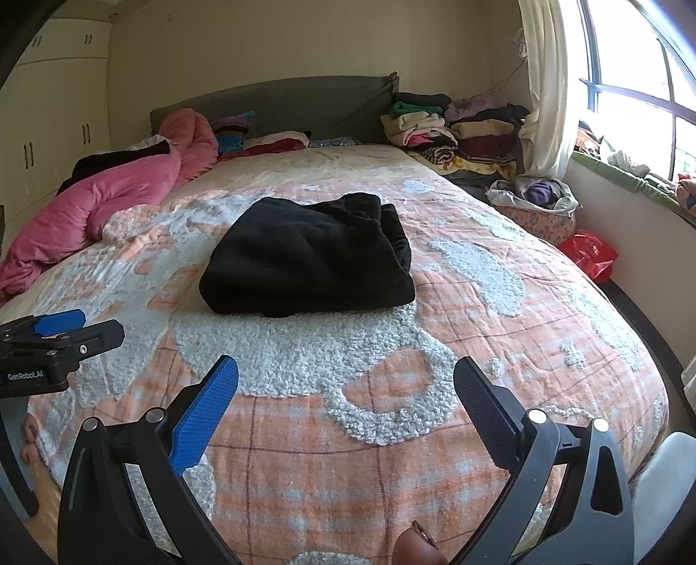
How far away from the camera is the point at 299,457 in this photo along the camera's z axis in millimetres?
134

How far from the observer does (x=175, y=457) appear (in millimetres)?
52

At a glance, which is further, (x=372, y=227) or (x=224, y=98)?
(x=224, y=98)

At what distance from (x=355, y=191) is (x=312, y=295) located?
1.516ft

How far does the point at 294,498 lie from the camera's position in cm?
11.2

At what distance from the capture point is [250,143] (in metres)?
1.614

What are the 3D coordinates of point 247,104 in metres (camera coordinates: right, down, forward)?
(-0.751, -1.391, 1.606)

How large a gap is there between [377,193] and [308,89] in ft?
5.562

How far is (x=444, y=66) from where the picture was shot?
1.639 metres

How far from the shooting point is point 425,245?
35.5 centimetres

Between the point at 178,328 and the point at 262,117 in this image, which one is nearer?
the point at 178,328

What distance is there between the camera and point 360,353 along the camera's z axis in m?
0.199

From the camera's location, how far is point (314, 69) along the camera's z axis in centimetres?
165.6

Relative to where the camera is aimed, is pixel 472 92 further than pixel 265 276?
Yes

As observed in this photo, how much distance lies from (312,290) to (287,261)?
34mm

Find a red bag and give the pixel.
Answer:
(587,254)

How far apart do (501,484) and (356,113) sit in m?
2.161

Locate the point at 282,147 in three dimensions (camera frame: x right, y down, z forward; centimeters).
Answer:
(-41.5, -90.9, 156.0)
